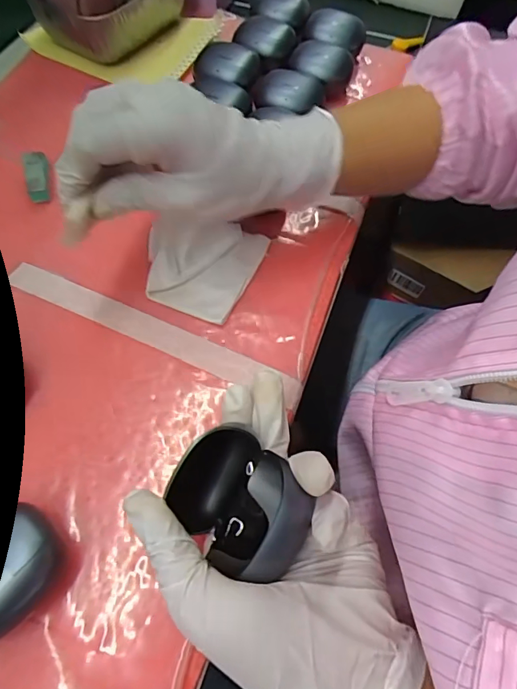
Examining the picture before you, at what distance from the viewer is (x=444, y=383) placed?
7.23 inches

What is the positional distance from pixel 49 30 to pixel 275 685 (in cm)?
52.0

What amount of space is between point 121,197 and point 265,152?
81 millimetres

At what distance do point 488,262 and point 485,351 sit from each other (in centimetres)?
46.1

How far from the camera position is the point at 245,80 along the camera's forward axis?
0.376m

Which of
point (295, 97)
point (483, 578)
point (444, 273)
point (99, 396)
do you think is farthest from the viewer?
point (444, 273)

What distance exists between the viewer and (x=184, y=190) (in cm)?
23.4

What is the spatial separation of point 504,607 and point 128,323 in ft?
0.788

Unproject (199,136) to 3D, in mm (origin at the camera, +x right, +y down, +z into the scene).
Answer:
(-29, -103, 218)

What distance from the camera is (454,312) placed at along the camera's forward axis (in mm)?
328

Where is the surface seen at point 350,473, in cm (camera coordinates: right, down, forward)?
(6.2, 8.8, 30.0)

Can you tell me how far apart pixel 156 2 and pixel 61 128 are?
15.5 centimetres

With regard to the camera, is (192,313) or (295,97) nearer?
(192,313)

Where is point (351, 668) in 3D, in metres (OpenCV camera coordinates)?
(0.034, 0.118, 0.160)

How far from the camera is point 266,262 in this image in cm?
31.5

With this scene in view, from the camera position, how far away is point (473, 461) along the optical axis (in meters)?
0.168

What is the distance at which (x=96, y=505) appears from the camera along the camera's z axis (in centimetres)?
23.6

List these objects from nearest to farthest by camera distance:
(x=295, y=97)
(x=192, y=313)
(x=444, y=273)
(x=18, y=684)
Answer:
(x=18, y=684) < (x=192, y=313) < (x=295, y=97) < (x=444, y=273)

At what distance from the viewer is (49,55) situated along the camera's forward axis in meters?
0.414

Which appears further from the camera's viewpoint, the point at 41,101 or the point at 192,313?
the point at 41,101

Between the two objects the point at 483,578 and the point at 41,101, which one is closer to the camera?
the point at 483,578

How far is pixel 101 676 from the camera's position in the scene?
0.201 meters

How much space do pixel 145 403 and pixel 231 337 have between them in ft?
0.221
